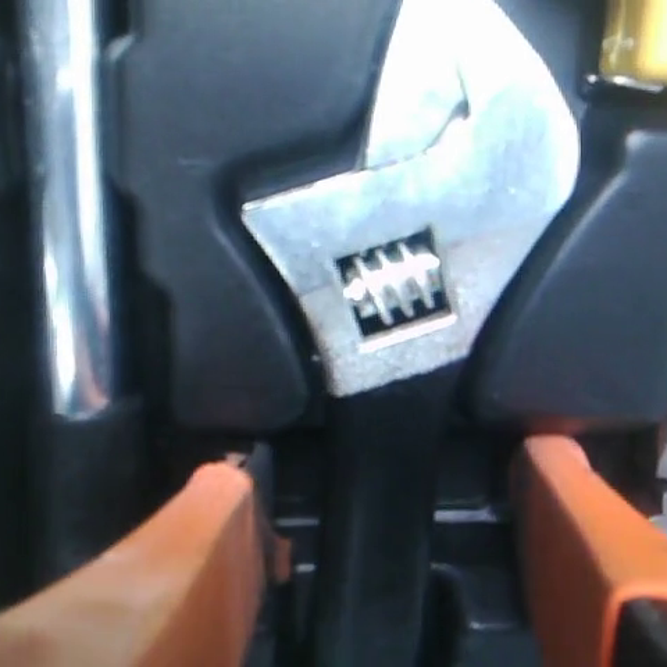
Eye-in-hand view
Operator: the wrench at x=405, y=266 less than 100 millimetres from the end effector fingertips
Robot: Yes.
